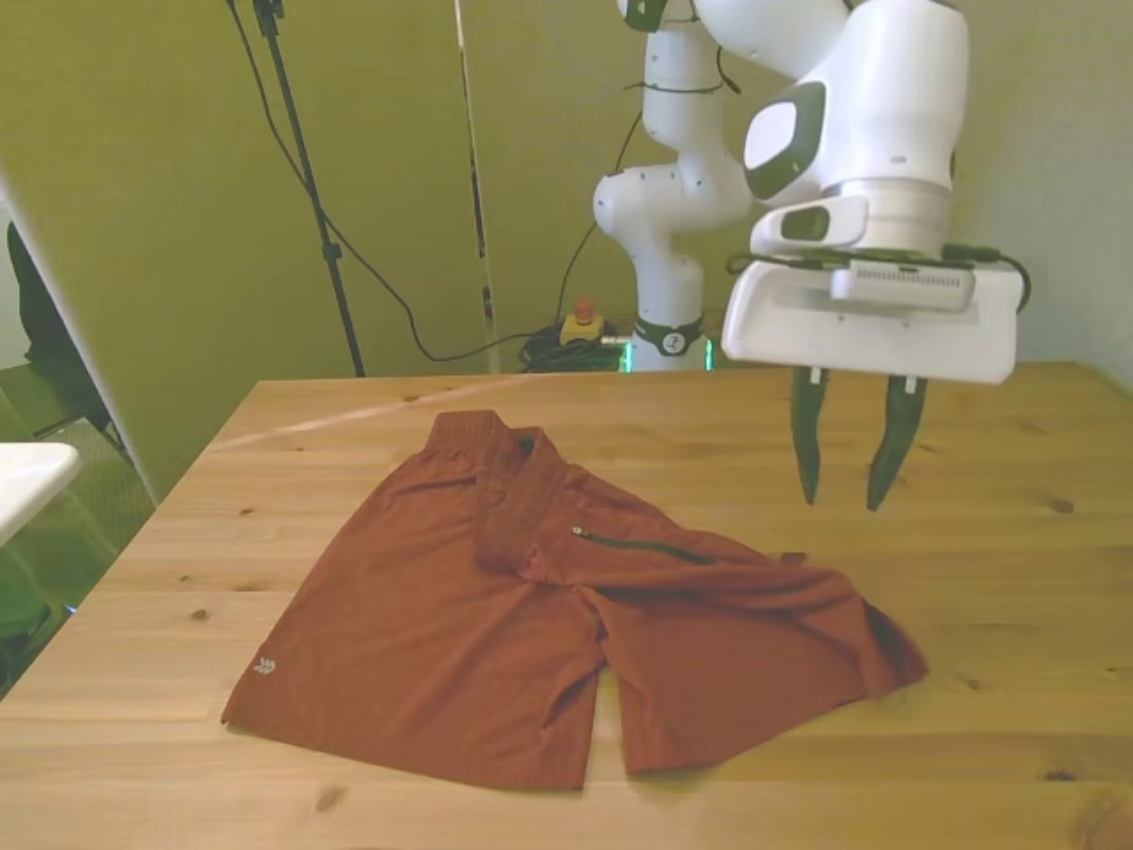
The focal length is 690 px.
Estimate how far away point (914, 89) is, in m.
0.442
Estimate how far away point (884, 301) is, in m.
0.481
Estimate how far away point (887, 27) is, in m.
0.449
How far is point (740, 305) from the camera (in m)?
0.484
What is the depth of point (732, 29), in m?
0.657
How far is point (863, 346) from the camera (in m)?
0.482
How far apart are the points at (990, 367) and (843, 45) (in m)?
0.245
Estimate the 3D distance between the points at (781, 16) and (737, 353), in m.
0.361
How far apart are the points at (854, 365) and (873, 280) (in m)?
0.059
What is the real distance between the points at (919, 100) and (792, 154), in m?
0.089
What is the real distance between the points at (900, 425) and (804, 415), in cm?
6.6
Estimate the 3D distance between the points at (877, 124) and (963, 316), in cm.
14.2
